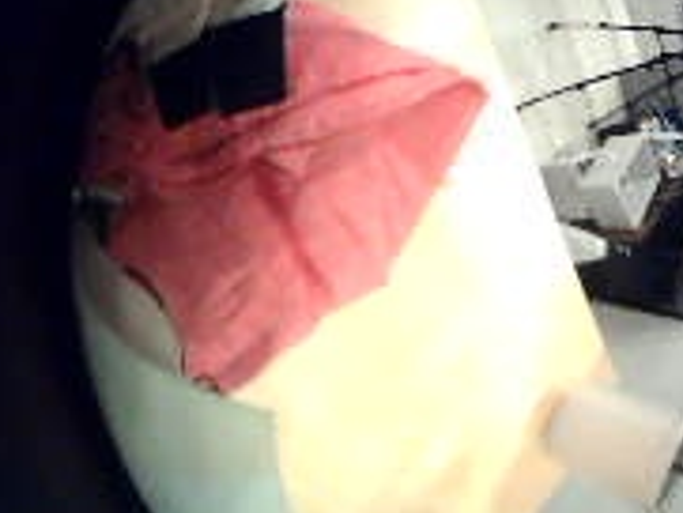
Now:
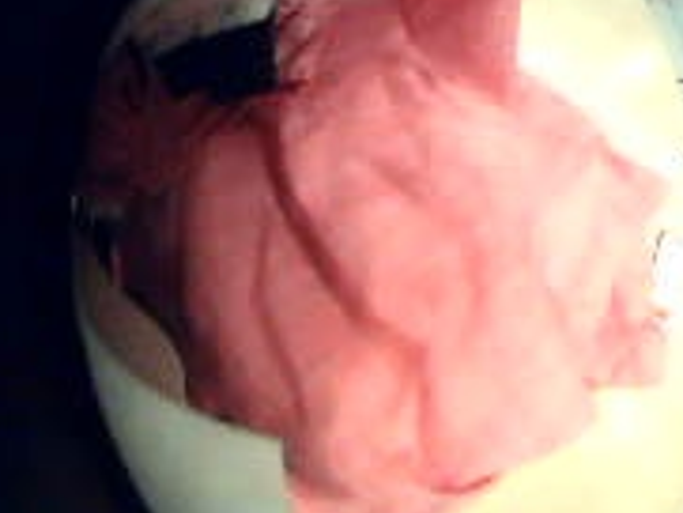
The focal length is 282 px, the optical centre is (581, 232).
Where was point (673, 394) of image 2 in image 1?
[464, 255]
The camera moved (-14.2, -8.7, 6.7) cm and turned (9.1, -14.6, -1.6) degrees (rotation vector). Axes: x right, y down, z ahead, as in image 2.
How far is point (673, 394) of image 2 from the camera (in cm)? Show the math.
Match in image 1: (464, 255)
Lens distortion: too large to triangulate
Estimated depth ≈ 24.7 cm
